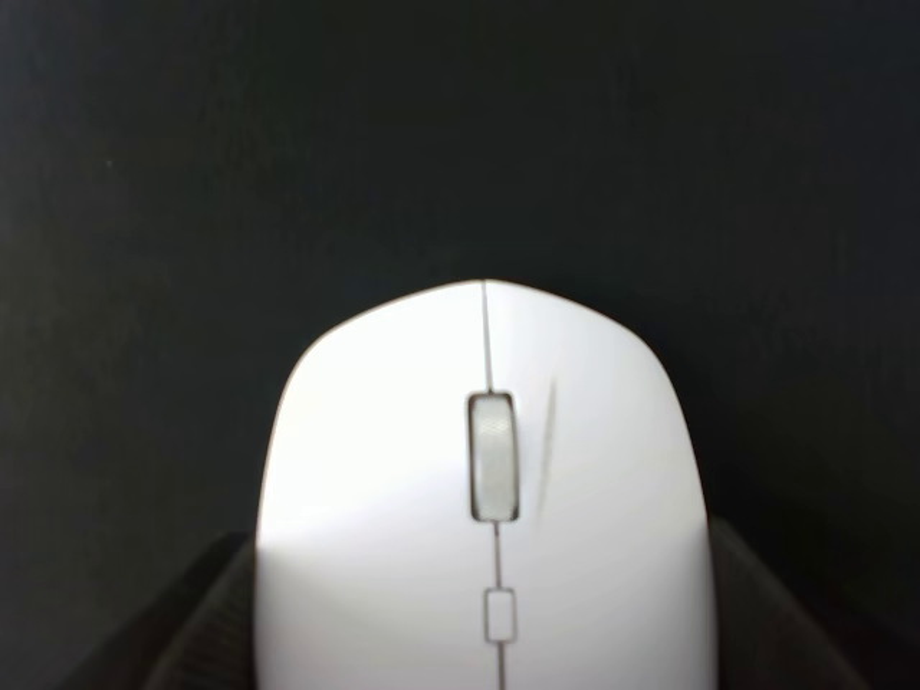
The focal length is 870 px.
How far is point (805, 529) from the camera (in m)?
0.136
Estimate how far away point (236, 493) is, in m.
0.141
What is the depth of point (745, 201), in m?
0.133
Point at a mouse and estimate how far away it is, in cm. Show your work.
Position in the image: (483, 506)
Edges: (263, 485), (700, 485)
Apparent size = 700 - 263 = 437 px
True size ≈ 5.5 cm
Distance = focal length * true size / apparent size = 870 * 5.5 / 437 = 10.9 cm
